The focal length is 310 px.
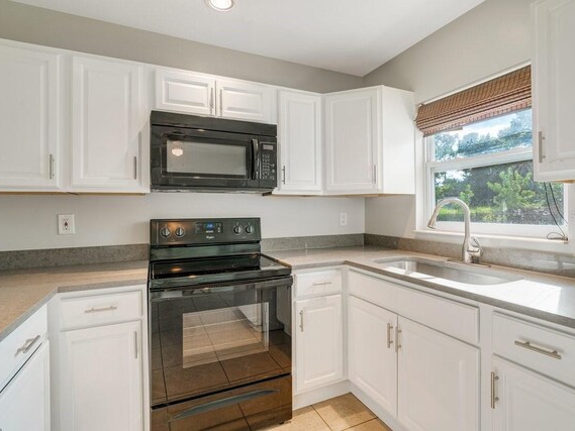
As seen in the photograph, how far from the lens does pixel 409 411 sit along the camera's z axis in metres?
1.52

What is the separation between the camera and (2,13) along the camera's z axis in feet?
5.96

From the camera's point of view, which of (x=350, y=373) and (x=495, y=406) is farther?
(x=350, y=373)

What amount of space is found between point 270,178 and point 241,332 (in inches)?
37.7

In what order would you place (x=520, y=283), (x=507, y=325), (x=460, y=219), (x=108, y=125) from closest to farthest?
(x=507, y=325)
(x=520, y=283)
(x=108, y=125)
(x=460, y=219)

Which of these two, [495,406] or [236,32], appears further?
[236,32]

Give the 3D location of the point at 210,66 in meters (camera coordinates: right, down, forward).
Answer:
(-0.55, -1.09, 2.27)

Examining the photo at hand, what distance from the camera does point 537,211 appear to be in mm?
1606

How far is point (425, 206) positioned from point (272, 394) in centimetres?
164

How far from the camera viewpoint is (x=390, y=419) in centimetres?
172

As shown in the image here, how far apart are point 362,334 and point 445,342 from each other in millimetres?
605

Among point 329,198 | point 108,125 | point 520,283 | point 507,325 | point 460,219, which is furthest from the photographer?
point 329,198

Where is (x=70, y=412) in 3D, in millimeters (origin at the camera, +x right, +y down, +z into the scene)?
(-981, 892, 1432)

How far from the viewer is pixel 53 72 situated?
1627 millimetres

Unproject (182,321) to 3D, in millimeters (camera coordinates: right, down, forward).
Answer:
(-531, 538, 1586)

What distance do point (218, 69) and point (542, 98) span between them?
196 cm

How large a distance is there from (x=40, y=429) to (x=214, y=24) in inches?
89.0

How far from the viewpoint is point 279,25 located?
2016 mm

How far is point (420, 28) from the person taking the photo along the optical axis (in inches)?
80.1

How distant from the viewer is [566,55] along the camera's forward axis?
3.74ft

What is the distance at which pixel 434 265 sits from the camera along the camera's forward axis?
1986 mm

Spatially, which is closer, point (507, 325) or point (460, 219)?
point (507, 325)

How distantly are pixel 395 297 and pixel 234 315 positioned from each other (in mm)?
863
